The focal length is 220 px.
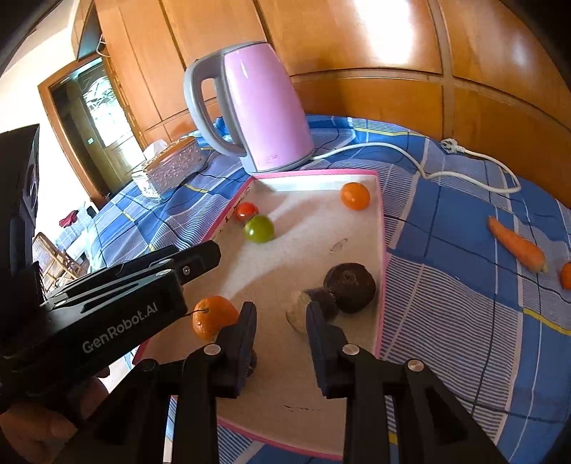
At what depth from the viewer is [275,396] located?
0.450 feet

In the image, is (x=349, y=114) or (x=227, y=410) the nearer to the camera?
(x=227, y=410)

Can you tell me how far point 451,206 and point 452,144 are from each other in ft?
0.666

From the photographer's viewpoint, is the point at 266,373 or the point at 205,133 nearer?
the point at 266,373

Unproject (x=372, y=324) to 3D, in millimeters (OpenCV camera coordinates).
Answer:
(70, 58, 152)

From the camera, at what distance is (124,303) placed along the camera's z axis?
60mm

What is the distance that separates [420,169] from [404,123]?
0.481 feet

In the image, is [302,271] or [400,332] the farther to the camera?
[302,271]

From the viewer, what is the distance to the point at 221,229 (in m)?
0.269

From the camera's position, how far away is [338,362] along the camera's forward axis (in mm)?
74

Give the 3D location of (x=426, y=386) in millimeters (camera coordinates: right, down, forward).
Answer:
(51, 48, 53)

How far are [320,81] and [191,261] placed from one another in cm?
49.0

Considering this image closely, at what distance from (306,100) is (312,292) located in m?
0.490

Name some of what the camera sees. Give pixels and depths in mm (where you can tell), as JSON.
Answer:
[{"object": "blue checked cloth", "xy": [464, 303], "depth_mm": 145}, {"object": "carrot", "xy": [517, 248]}, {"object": "dark round fruit", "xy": [349, 286], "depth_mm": 163}]

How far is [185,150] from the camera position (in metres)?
0.464

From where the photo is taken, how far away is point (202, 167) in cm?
52.3

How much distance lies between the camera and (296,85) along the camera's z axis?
42.6 centimetres

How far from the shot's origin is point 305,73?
38.8 cm
